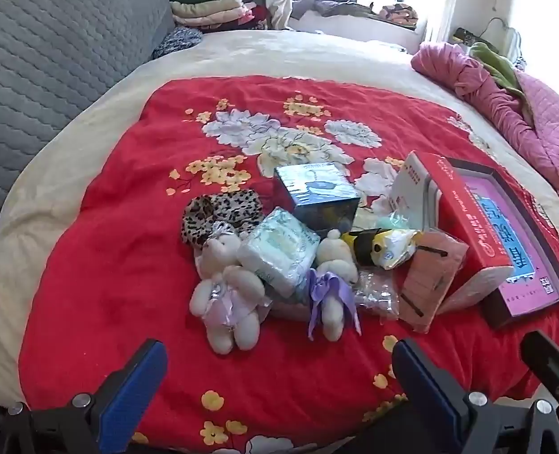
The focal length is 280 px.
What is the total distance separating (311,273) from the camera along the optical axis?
0.707ft

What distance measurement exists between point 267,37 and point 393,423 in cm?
161.2

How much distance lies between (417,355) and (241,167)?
0.351 metres

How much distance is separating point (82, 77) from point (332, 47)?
113.0 cm

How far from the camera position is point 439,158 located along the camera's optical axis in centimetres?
31.0

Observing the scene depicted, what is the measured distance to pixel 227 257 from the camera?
0.730ft

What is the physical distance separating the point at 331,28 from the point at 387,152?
267.0 cm

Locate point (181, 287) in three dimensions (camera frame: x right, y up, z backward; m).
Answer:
(-0.097, -0.058, -0.255)

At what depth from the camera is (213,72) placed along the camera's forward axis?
738 mm

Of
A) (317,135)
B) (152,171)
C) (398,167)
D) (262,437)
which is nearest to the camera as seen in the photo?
(262,437)

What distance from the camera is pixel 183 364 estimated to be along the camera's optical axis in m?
0.203

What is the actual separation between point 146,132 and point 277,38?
3.838 ft

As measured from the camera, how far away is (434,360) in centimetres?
21.7

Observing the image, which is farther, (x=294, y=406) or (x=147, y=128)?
(x=147, y=128)

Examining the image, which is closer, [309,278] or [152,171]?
[309,278]

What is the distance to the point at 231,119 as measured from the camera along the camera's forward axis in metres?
0.510

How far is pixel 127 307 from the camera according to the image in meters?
0.234

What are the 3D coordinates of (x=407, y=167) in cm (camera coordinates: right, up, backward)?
(15.8, 7.8, -31.3)

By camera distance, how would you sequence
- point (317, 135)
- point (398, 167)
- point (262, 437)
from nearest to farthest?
point (262, 437) → point (398, 167) → point (317, 135)

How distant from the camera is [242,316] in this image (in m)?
0.208

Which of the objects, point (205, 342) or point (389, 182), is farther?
point (389, 182)

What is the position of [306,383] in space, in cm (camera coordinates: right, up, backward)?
(2.3, -13.2, -20.6)

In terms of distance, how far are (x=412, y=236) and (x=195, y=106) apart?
0.498 m
